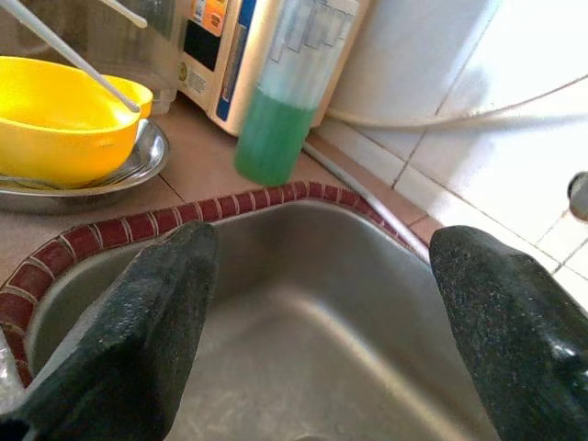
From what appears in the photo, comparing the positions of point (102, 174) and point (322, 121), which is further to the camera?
point (322, 121)

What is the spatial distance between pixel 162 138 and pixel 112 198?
0.240ft

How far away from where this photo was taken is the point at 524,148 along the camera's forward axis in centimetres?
36.3

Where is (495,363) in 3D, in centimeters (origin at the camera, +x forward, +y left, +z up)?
(7.1, -3.9, -2.9)

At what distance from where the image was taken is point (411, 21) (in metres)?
0.410

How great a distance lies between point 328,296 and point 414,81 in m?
0.267

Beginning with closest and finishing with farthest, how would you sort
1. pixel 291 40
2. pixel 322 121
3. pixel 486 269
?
pixel 486 269
pixel 291 40
pixel 322 121

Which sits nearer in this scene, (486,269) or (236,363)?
(486,269)

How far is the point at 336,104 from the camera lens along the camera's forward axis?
48.8cm

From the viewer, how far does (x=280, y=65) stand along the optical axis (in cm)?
29.9

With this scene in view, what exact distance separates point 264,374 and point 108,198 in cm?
23.4

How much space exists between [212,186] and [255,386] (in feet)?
0.652

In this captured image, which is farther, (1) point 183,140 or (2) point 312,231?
(2) point 312,231

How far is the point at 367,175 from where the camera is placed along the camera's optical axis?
1.526 feet

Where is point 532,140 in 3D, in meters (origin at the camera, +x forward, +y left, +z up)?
(0.357, -0.234, 0.074)

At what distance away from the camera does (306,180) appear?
39.6cm

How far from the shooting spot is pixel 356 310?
417mm

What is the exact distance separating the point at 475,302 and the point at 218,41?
347 mm

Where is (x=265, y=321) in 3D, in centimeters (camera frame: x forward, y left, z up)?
(41.8, 3.1, -11.9)

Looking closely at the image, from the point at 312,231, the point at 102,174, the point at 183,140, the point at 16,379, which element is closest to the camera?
the point at 16,379

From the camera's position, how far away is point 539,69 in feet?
1.127

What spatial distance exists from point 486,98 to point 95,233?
1.242 ft

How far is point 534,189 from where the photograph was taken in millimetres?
364
